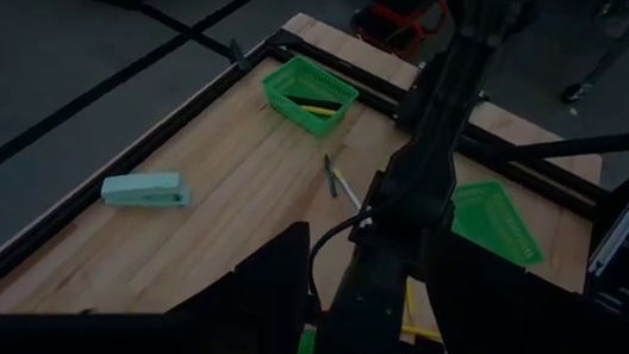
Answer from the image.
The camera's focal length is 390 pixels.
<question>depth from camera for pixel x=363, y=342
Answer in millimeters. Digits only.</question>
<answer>303</answer>
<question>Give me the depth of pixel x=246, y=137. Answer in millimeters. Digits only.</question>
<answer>701</answer>
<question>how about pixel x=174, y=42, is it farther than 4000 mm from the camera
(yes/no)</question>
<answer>no</answer>
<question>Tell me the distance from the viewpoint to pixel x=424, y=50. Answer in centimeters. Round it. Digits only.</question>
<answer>216</answer>
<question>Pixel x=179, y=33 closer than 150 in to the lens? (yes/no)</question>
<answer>yes</answer>
